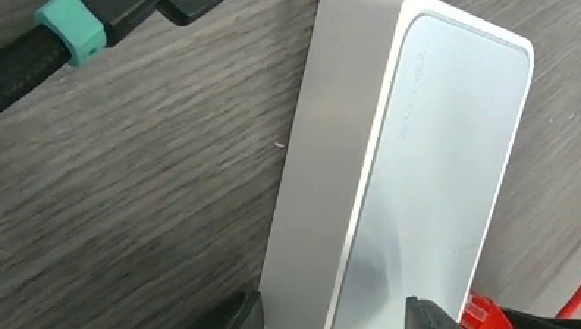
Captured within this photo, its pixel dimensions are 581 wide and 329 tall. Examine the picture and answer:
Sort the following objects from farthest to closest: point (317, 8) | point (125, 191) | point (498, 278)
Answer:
point (498, 278)
point (317, 8)
point (125, 191)

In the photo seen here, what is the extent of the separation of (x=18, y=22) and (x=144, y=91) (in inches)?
0.95

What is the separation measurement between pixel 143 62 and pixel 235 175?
0.033 metres

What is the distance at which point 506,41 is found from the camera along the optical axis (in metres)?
0.161

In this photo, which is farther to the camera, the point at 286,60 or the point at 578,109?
the point at 578,109

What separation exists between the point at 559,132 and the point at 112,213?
0.684 feet

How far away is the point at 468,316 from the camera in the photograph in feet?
0.689

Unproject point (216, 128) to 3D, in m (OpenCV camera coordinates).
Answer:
(-0.015, -0.007, 0.131)

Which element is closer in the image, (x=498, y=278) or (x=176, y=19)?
(x=176, y=19)

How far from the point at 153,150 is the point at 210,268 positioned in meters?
0.032

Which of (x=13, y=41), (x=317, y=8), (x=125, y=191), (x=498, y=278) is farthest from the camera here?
(x=498, y=278)

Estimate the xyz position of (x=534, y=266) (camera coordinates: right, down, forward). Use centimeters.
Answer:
(11.7, 4.9, 29.2)

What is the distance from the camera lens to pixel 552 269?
1.020ft

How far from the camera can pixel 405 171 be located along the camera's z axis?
0.145 meters

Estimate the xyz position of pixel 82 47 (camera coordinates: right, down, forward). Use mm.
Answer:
(-29, -16, 93)

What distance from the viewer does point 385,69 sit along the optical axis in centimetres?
13.1

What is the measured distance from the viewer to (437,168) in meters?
0.155

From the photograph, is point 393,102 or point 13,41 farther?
point 393,102

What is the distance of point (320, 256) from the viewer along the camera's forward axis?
14.1 centimetres

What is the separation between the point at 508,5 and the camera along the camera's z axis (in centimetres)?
20.0

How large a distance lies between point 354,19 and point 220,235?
54 mm

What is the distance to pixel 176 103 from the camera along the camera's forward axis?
12.2cm

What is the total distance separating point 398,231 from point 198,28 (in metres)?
0.066
